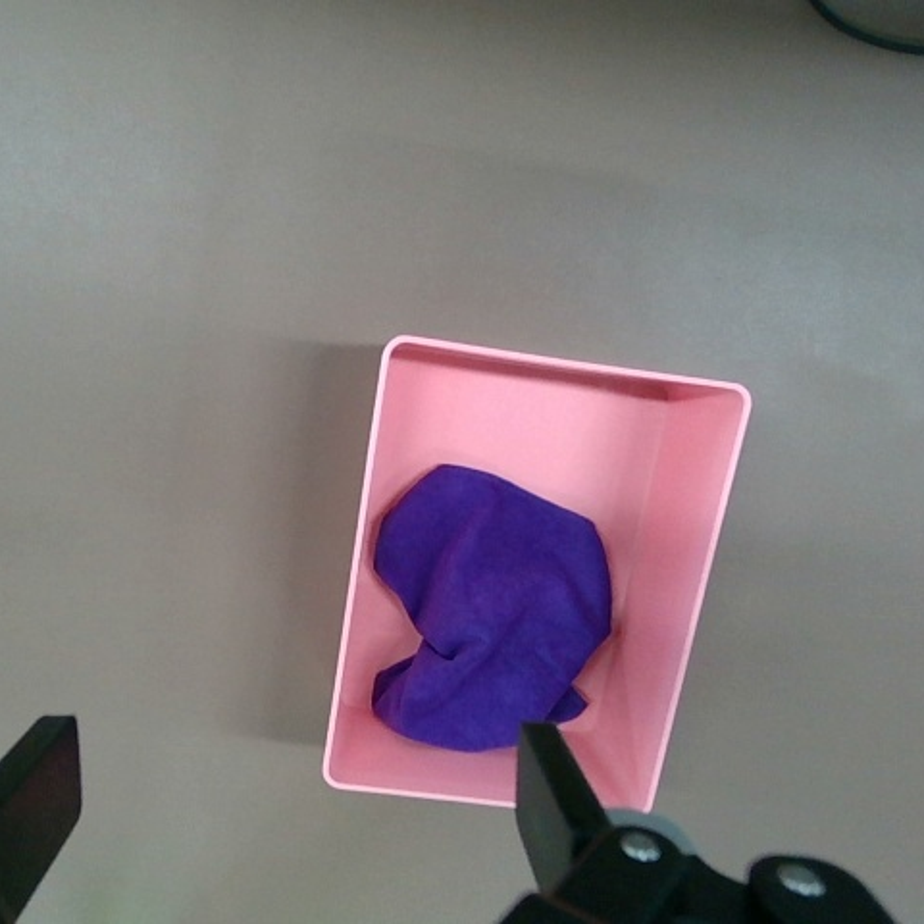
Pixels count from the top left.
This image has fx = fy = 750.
Question: Judging by the image, how wide do you think the purple cloth located at x=493, y=568 is, in inches? Return JSON.
Answer: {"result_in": 6.3}

Question: Need depth of the purple cloth located at x=493, y=568 from the camera. (Unit: inches) Return JSON.
Answer: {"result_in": 22.6}

